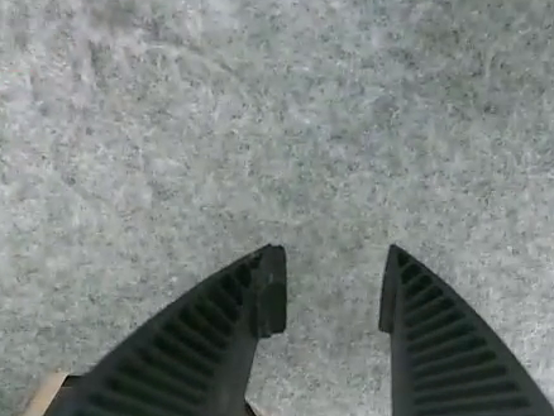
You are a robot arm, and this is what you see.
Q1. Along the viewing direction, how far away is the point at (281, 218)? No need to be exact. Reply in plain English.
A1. About 226 millimetres.

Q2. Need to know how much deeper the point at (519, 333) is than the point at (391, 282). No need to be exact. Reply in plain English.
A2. 116 millimetres.

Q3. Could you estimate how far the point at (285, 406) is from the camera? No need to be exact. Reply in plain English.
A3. Depth: 254 millimetres.

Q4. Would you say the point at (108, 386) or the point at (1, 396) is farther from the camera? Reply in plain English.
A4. The farther one is the point at (1, 396).

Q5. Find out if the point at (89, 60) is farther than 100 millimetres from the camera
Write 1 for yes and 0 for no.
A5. 1

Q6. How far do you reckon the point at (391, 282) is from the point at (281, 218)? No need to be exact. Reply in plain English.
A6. About 102 millimetres apart.

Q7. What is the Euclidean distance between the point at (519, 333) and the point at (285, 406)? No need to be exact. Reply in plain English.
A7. Around 106 millimetres, point to point.

